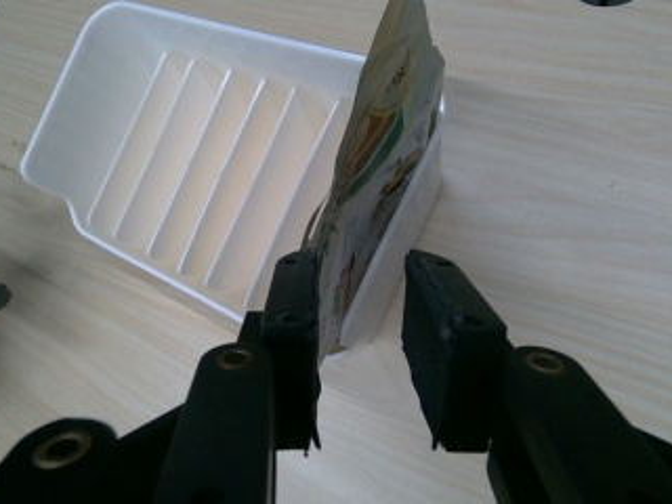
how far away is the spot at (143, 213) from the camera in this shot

27.9 centimeters or so.

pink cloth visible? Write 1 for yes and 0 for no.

0

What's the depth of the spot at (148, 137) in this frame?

Estimated at 28.5 centimeters.

